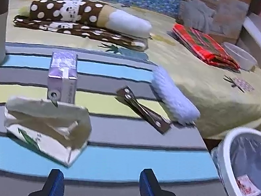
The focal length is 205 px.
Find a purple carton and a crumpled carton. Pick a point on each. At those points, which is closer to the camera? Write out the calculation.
Purple carton: at (62, 79), depth ≈ 23.2 cm
Crumpled carton: at (48, 132), depth ≈ 20.6 cm
Depths: 20.6 < 23.2
Closer to the camera: crumpled carton
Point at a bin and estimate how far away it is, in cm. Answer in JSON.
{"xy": [227, 170], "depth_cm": 23.0}
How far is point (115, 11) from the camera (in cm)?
65.1
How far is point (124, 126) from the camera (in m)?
0.264
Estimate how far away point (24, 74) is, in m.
0.309
